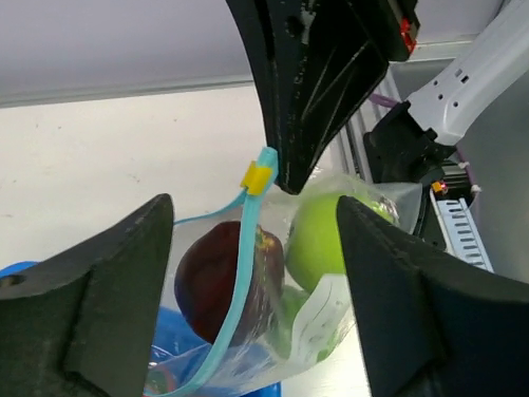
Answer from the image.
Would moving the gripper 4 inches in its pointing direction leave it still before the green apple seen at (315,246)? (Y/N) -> N
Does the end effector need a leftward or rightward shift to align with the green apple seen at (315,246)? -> right
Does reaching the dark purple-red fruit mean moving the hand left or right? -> left
